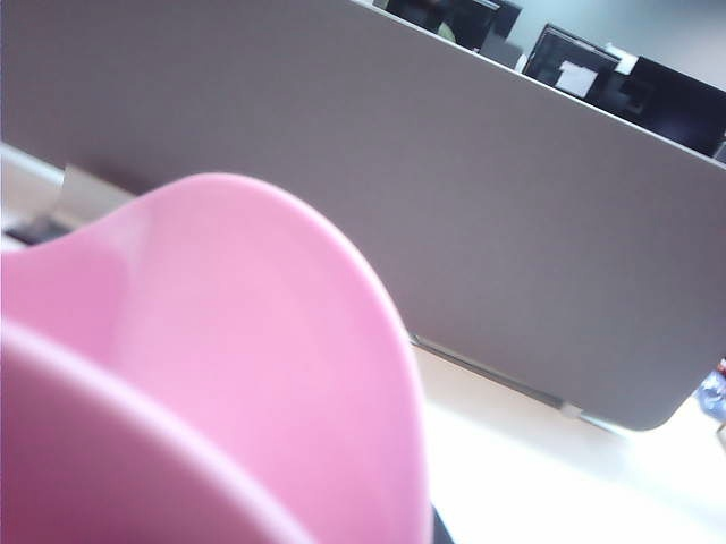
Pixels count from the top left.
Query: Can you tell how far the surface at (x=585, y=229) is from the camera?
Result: around 56.4 centimetres
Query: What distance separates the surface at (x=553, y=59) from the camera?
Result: around 309.0 centimetres
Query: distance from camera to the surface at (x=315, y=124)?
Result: around 57.5 centimetres
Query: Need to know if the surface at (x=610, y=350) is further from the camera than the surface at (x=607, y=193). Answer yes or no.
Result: yes
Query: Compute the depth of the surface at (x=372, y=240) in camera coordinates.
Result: around 62.5 centimetres
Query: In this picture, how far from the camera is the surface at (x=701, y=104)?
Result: around 278.8 centimetres
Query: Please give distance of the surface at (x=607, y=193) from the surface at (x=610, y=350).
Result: around 20.0 centimetres
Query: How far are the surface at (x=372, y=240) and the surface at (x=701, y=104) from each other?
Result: around 293.3 centimetres
